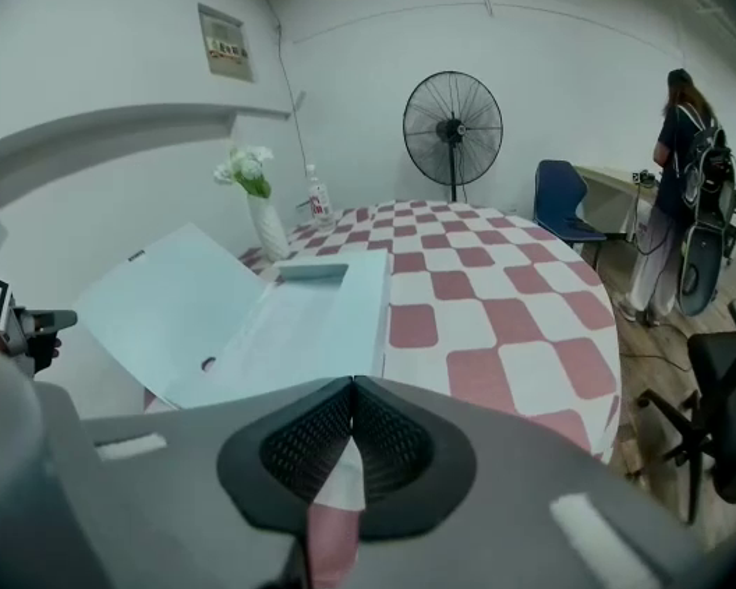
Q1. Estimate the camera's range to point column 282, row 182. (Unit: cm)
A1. 139.0 cm

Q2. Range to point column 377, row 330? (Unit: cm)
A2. 22.4 cm

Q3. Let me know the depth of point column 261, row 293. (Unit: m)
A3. 0.418 m

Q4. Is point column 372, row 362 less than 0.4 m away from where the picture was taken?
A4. yes

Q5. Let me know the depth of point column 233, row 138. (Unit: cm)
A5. 97.3 cm

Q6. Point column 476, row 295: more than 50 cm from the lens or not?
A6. no

